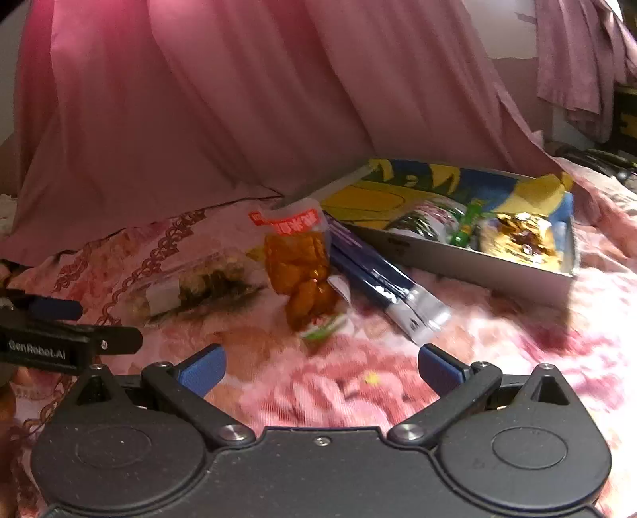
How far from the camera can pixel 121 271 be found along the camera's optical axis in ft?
1.125

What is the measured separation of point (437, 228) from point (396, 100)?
0.283 metres

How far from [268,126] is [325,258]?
38.0 centimetres

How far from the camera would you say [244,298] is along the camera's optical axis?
0.273 meters

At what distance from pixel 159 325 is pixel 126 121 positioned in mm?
506

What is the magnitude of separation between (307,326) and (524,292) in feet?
0.622

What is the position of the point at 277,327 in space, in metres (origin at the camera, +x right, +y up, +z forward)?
(-0.036, -0.043, 0.241)

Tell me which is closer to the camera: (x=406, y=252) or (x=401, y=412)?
(x=401, y=412)

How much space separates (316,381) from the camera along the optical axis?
191mm

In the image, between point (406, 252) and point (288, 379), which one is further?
point (406, 252)

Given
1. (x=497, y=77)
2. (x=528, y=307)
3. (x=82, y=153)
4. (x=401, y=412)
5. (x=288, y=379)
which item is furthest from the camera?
(x=82, y=153)

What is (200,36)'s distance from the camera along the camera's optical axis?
14.61 inches

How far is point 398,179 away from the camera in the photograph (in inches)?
18.72

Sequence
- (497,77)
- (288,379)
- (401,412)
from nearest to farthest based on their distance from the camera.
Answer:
(401,412) → (288,379) → (497,77)

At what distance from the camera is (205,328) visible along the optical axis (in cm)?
24.5

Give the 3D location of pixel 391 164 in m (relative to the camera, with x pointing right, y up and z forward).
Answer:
(0.124, 0.197, 0.494)

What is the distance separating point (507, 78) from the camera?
48.2 cm

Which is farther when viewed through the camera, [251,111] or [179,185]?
[179,185]

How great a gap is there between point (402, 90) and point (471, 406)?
0.510 metres

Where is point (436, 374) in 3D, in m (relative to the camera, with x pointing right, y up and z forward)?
(0.046, -0.040, 0.109)

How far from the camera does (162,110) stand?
0.480 m

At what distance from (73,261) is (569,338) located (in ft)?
2.194

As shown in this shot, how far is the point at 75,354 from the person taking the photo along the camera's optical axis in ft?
0.376
